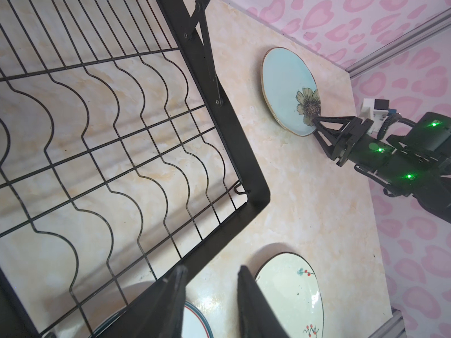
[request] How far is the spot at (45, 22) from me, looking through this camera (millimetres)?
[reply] 199
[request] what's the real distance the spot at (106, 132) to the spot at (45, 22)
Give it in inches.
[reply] 5.2
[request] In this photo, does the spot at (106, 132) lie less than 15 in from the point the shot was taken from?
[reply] yes
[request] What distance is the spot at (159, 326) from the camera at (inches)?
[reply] 2.3
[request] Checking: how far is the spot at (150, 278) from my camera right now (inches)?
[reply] 9.0
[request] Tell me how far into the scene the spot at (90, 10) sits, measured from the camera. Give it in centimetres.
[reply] 22.8
